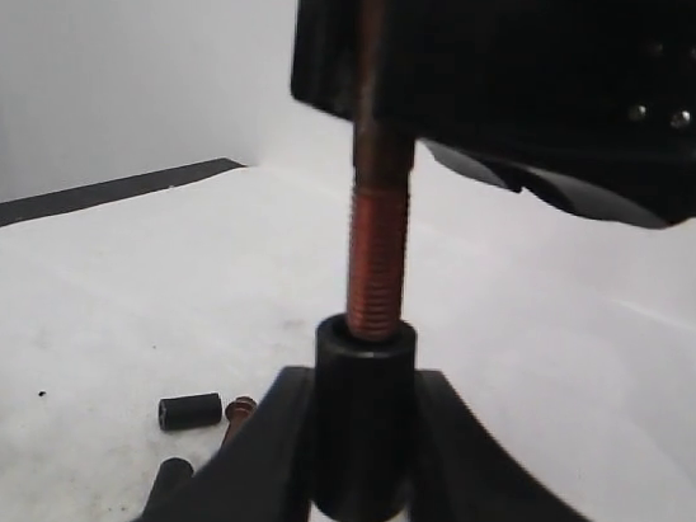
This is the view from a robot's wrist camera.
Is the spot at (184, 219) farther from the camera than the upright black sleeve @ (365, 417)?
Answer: Yes.
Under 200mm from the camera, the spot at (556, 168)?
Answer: Yes.
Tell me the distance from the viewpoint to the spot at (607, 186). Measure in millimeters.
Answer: Roughly 109mm.
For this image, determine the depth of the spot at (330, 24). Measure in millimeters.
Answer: Depth: 86mm.
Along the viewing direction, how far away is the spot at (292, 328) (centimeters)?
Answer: Estimated at 50.3cm.
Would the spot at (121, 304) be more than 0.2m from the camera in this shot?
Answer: Yes.
